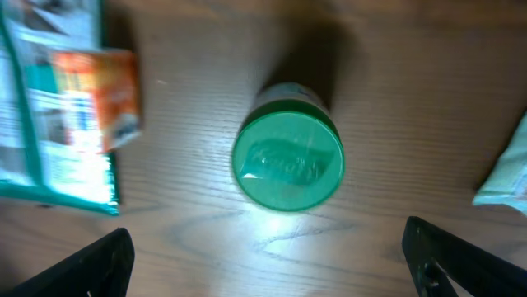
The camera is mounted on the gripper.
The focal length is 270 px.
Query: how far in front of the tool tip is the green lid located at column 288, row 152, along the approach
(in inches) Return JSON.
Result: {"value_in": 2.5}
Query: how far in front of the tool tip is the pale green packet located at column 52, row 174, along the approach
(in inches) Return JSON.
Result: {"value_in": 5.9}
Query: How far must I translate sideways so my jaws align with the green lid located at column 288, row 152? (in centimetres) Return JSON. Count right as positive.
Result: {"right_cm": 1.5}
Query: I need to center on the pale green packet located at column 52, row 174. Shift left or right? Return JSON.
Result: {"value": "left"}
